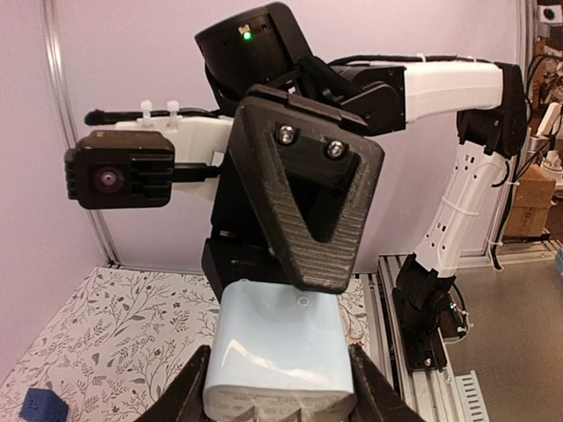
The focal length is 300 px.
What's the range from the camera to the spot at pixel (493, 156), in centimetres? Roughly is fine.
Approximately 32 centimetres

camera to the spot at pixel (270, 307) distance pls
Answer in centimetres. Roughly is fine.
Approximately 9 centimetres

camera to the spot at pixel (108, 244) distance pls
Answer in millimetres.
Approximately 765 millimetres

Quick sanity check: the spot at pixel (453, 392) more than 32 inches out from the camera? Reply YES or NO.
NO

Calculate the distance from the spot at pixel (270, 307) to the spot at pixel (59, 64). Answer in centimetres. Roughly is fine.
Approximately 80 centimetres

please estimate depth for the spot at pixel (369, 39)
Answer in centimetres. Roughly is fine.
Approximately 47 centimetres

